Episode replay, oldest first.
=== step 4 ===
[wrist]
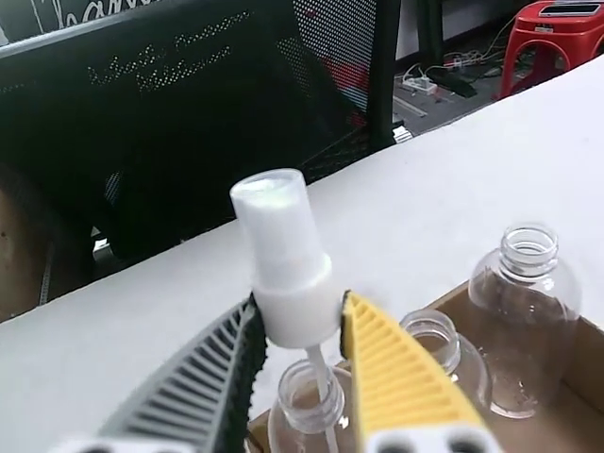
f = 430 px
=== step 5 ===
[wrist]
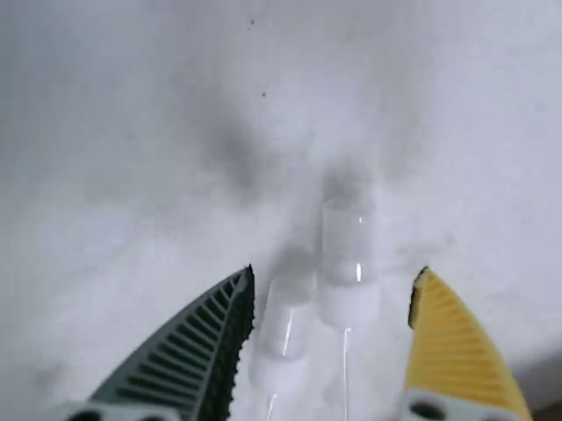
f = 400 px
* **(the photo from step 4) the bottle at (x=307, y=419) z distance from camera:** 0.142 metres
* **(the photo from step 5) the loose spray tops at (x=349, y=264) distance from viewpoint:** 0.158 metres
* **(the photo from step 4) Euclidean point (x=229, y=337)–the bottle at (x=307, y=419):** 0.054 metres
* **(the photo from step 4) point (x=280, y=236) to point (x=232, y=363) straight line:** 0.033 metres
